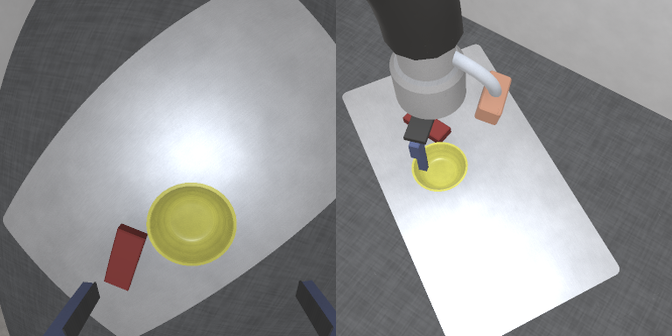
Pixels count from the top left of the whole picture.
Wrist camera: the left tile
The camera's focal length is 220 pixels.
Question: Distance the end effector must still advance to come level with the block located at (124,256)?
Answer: 4.2 inches

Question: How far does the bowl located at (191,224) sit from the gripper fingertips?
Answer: 4.7 inches

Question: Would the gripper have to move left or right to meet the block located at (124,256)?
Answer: left

